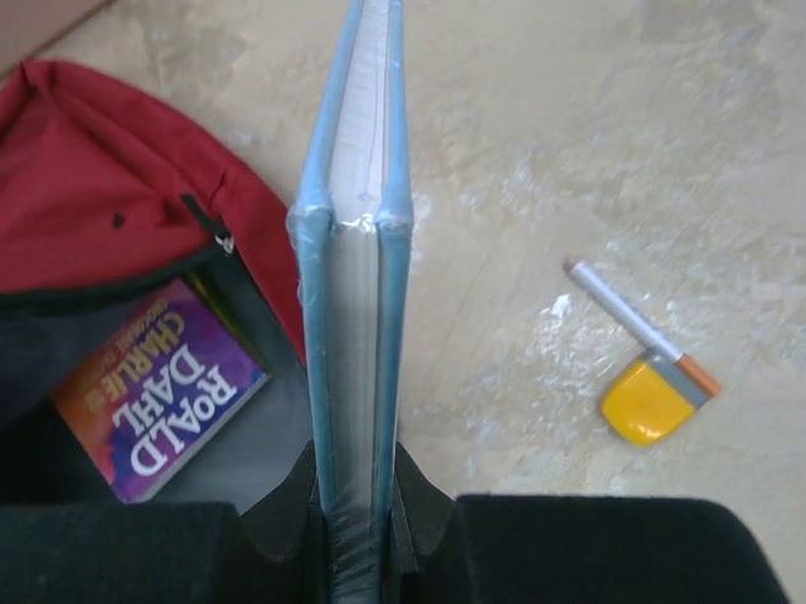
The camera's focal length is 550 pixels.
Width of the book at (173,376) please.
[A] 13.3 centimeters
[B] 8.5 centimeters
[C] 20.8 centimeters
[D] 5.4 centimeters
A
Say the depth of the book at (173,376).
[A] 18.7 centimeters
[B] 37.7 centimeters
B
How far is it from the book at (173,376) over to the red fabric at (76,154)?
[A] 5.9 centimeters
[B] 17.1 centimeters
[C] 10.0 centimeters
B
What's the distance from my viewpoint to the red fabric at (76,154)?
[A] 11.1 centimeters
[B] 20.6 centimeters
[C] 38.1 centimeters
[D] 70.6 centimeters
C
